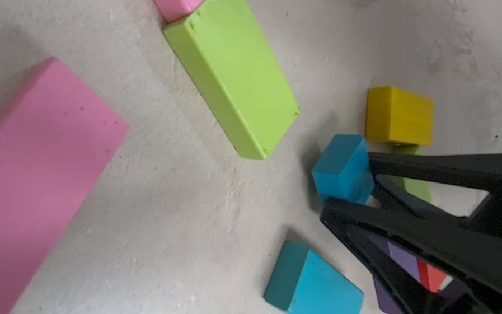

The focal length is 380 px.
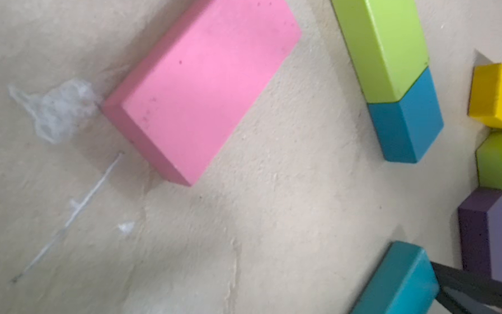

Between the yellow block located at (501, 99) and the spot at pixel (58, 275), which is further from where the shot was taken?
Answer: The yellow block located at (501, 99).
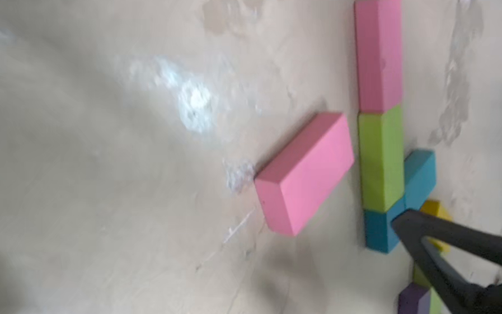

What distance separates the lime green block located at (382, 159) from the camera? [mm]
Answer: 234 mm.
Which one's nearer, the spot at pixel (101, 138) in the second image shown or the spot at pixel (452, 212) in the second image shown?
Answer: The spot at pixel (101, 138) in the second image shown.
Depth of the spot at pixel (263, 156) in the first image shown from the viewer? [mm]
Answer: 146 mm.
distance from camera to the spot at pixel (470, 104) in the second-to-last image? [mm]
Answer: 228 mm.
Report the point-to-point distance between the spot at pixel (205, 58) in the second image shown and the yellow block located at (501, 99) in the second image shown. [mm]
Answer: 198 mm.
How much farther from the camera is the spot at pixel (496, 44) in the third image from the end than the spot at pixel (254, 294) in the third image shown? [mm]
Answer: 204 mm.
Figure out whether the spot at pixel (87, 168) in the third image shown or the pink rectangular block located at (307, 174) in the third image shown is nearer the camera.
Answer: The spot at pixel (87, 168) in the third image shown.
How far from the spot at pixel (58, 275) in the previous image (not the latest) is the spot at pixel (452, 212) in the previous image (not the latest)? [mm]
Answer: 209 mm.
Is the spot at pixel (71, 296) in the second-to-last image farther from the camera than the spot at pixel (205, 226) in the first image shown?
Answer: Nope.
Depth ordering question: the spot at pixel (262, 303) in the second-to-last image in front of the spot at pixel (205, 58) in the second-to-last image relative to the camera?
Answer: Nope.
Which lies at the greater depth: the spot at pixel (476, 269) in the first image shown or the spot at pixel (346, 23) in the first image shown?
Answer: The spot at pixel (346, 23) in the first image shown.
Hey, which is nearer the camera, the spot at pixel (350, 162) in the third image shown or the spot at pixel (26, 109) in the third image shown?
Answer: The spot at pixel (26, 109) in the third image shown.
